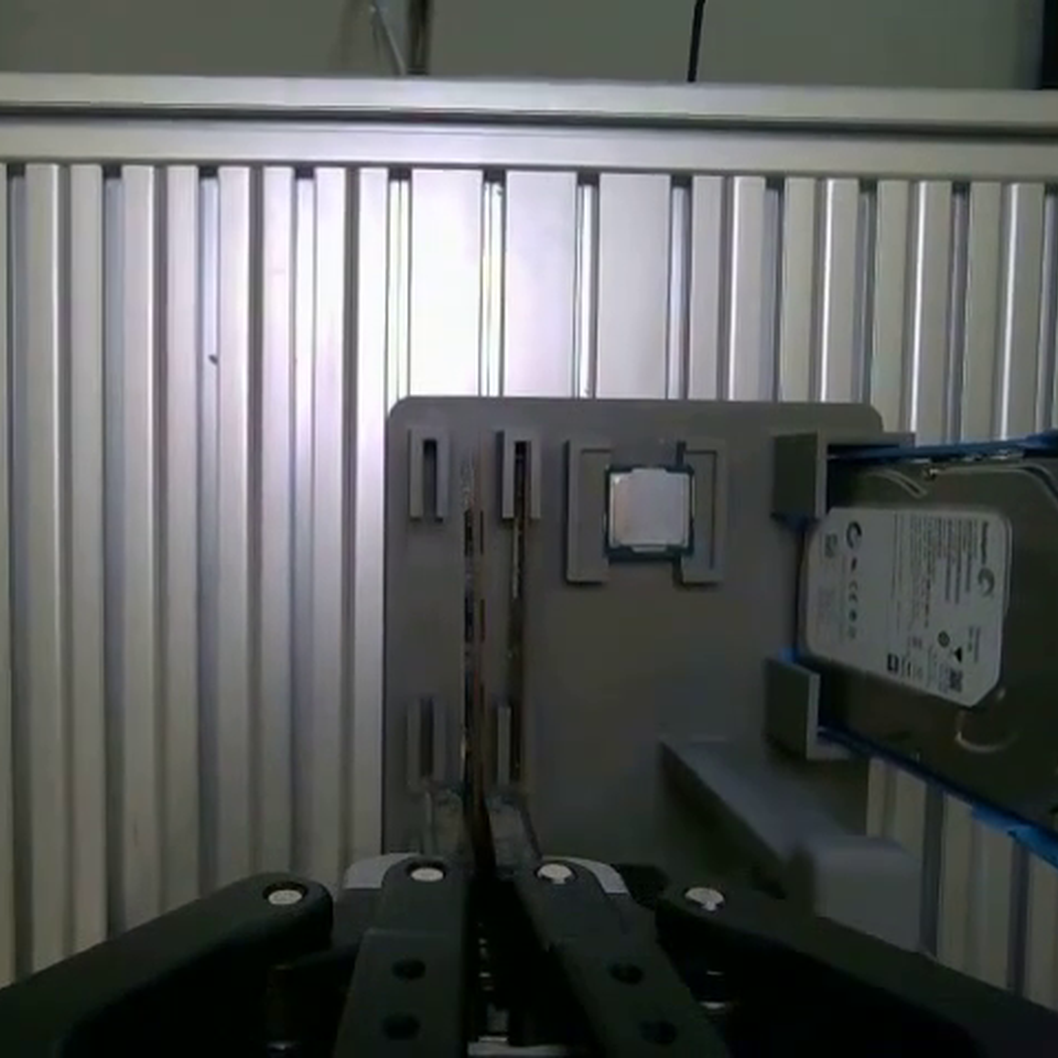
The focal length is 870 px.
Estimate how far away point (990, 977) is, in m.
0.379
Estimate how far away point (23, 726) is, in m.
0.368
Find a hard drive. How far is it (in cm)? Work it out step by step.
Location: (953, 594)
Opposite edges: (955, 446), (955, 790)
Size in the image = 790 - 446 = 344 px
Physical size ≈ 10.5 cm
Depth = focal length * physical size / size in the image = 870 * 10.5 / 344 = 26.6 cm
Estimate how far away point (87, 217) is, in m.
0.358
